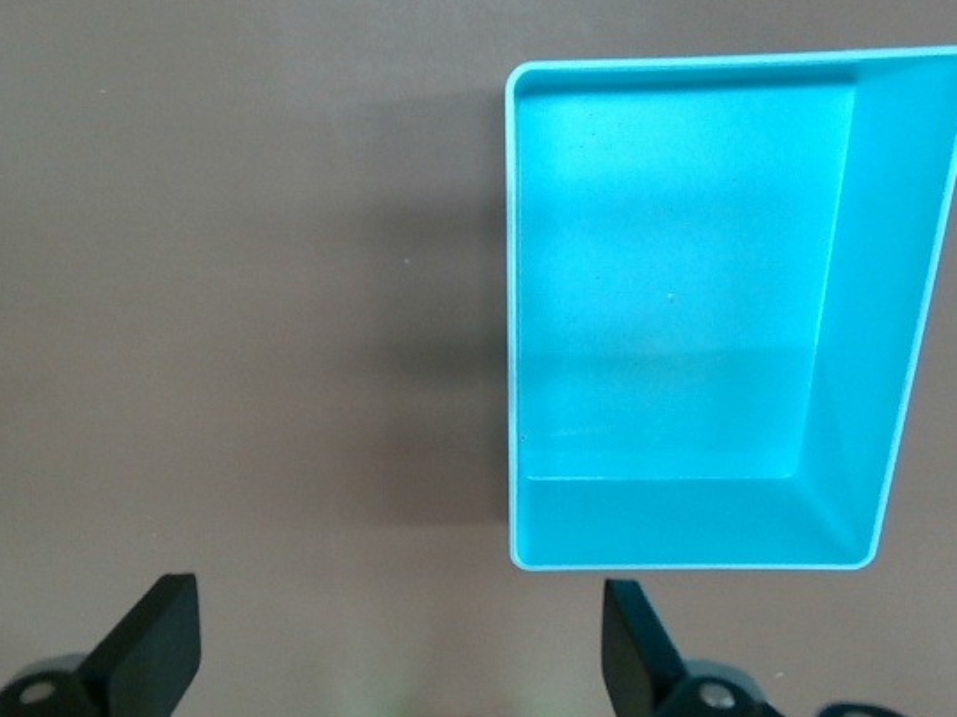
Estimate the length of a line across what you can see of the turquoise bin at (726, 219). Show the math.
Physical size ≈ 25.5 cm
Edge pixels: (509, 312), (927, 307)
Size in pixels = √((927 - 509)² + (312 - 307)²) = 418 px
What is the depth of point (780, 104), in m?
0.448
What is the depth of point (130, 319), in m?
0.526
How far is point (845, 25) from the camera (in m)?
0.432
